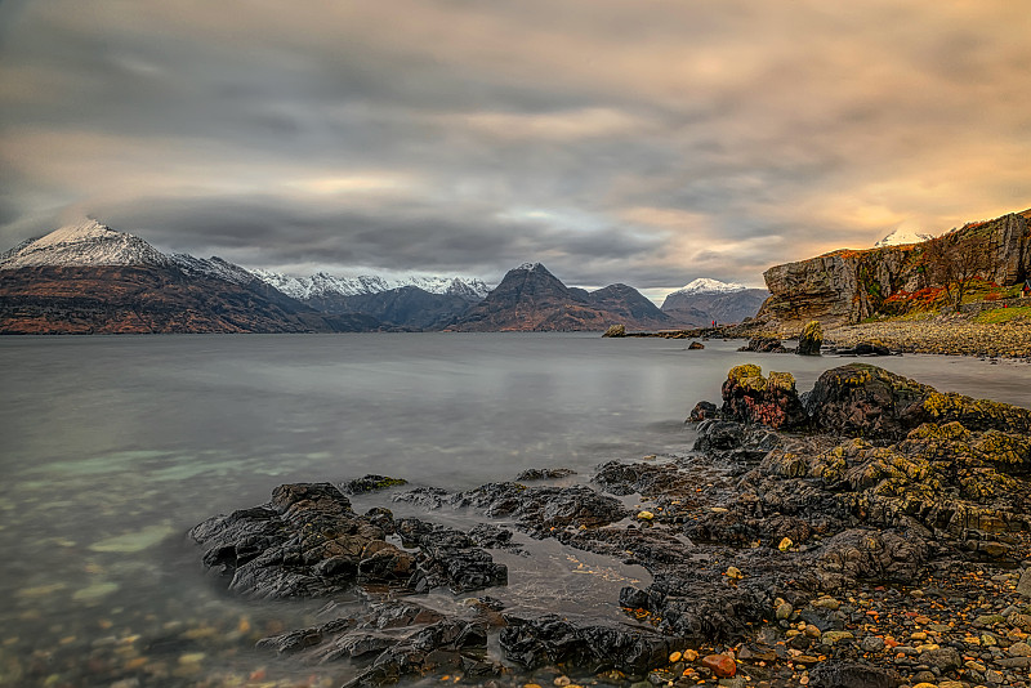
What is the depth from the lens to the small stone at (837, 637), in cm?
540.2
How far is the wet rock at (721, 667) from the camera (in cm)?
508.2
